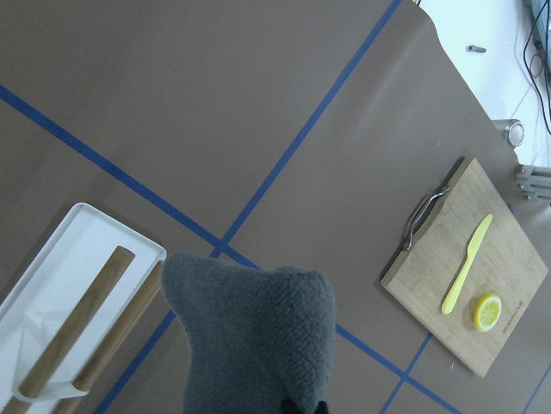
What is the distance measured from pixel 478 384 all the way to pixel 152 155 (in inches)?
27.89

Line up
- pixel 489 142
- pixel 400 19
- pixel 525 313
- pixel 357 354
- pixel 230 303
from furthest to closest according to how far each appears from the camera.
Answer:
1. pixel 525 313
2. pixel 489 142
3. pixel 357 354
4. pixel 400 19
5. pixel 230 303

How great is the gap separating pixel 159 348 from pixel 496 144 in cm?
58.5

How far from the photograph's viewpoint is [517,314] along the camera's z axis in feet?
2.406

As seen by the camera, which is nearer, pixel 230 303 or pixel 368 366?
pixel 230 303

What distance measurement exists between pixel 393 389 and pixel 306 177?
38.5 cm

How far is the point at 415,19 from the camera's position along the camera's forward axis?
20.89 inches

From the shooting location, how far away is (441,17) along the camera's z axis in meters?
0.684

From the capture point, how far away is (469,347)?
2.241 ft

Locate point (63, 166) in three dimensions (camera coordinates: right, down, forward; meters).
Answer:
(-0.201, -0.041, 0.378)

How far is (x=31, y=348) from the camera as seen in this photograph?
39.1 centimetres

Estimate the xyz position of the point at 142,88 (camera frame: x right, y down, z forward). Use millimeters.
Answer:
(-132, -120, 397)

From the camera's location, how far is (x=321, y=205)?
20.32 inches

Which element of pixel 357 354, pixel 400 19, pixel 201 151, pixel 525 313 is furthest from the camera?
pixel 525 313

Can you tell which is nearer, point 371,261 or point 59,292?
point 59,292

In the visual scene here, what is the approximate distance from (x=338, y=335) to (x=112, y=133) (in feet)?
1.302

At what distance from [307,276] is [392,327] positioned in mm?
499

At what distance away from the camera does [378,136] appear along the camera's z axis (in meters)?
0.537

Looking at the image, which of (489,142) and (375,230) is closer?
(375,230)

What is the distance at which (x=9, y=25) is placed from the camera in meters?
0.341

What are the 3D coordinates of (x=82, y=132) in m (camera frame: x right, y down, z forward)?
(-0.184, -0.073, 0.380)

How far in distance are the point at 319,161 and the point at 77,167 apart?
273 millimetres

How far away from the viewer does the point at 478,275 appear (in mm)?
657
